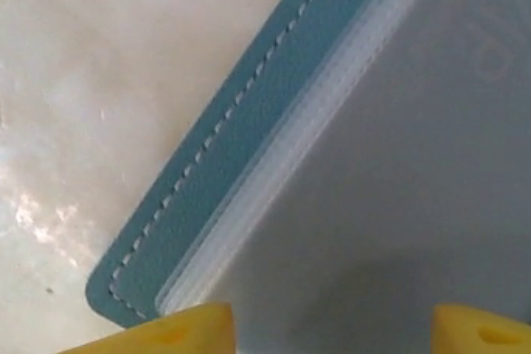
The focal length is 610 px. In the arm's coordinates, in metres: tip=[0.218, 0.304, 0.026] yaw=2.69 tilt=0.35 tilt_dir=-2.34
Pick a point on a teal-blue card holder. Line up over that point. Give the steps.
Teal-blue card holder: at (300, 36)
Spot straight below the gripper: (329, 313)
Offset right in the image ≈ -0.004 m
Offset up in the image ≈ 0.046 m
Image right, in the arm's axes = (cos(yaw), sin(yaw)) = (cos(2.69), sin(2.69)) = (-0.900, 0.436)
Image up, in the arm's axes = (-sin(yaw), cos(yaw)) = (-0.436, -0.900)
Move = offset right × image right + offset up × image up = -0.004 × (-0.900, 0.436) + 0.046 × (-0.436, -0.900) = (-0.016, -0.043) m
Goal = tip + move = (0.218, 0.304) + (-0.016, -0.043) = (0.202, 0.261) m
Length of the move = √((-0.016)² + (-0.043)²) = 0.046 m
Lined up to begin with (within 0.02 m)? 0.046 ≥ 0.02, so no
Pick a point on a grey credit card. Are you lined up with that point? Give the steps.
Grey credit card: at (517, 129)
Spot straight below the gripper: (329, 313)
Offset right in the image ≈ 0.031 m
Offset up in the image ≈ 0.030 m
Image right, in the arm's axes = (cos(yaw), sin(yaw)) = (cos(2.69), sin(2.69)) = (-0.900, 0.436)
Image up, in the arm's axes = (-sin(yaw), cos(yaw)) = (-0.436, -0.900)
Move = offset right × image right + offset up × image up = 0.031 × (-0.900, 0.436) + 0.030 × (-0.436, -0.900) = (-0.041, -0.013) m
Goal = tip + move = (0.218, 0.304) + (-0.041, -0.013) = (0.177, 0.291) m
Length of the move = √((-0.041)² + (-0.013)²) = 0.043 m
Lined up (within 0.02 m)? 0.043 ≥ 0.02, so no
